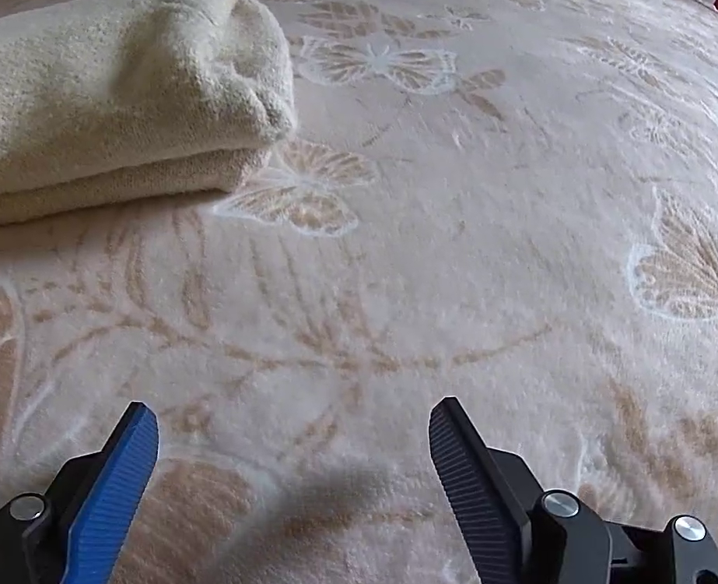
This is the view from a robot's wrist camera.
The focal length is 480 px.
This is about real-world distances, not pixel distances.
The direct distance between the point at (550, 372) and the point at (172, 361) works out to 5 inches.
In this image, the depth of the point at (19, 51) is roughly 8 inches.
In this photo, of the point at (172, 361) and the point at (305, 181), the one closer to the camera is the point at (172, 361).
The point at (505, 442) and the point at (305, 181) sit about 6 inches from each other.
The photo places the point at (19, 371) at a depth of 6 inches.
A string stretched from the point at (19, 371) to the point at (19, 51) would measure 7 inches.
